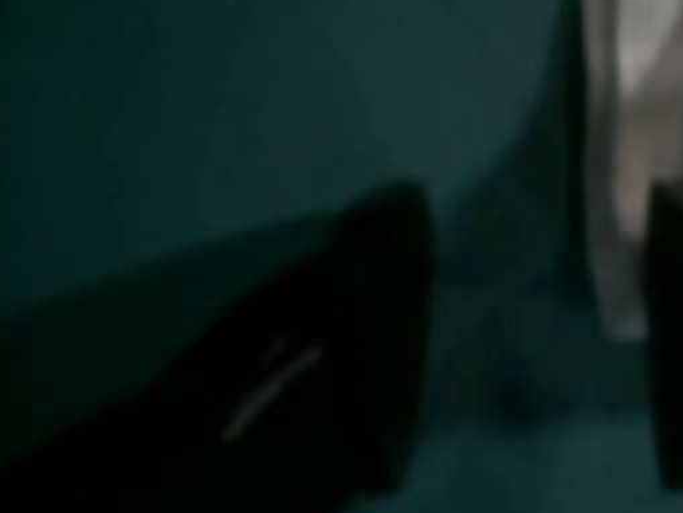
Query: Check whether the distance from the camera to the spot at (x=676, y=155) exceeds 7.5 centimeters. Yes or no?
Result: yes
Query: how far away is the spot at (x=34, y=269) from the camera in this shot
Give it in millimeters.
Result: 115 millimeters
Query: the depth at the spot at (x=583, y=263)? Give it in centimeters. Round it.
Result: 12 centimeters
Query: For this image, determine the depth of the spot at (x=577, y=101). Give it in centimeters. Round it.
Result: 12 centimeters
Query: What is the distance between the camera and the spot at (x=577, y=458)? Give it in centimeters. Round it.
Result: 13 centimeters
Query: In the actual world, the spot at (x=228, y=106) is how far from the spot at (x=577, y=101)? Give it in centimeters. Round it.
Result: 6 centimeters
